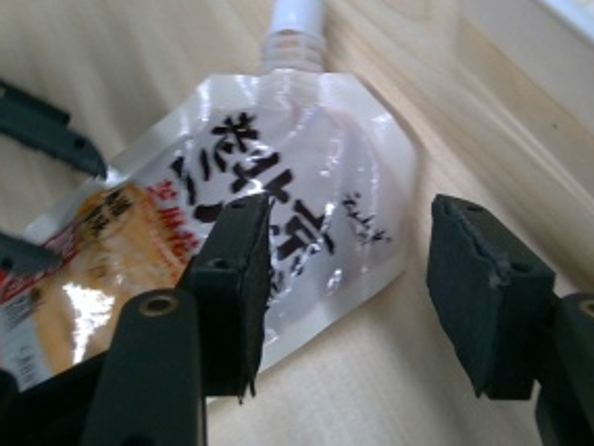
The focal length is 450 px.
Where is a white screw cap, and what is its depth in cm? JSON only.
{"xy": [299, 11], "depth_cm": 14.4}
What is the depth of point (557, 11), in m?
0.080
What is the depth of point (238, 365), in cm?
7.2
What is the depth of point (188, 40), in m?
0.182
